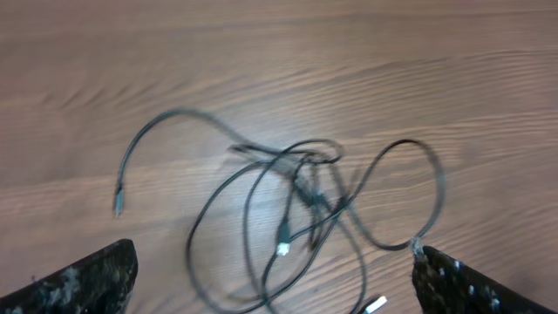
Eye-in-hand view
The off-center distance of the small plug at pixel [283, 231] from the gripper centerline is 0.005 m to the right.
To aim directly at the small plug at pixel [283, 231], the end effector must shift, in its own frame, down.
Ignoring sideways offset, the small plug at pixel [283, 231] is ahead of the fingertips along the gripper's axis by 0.227 m.
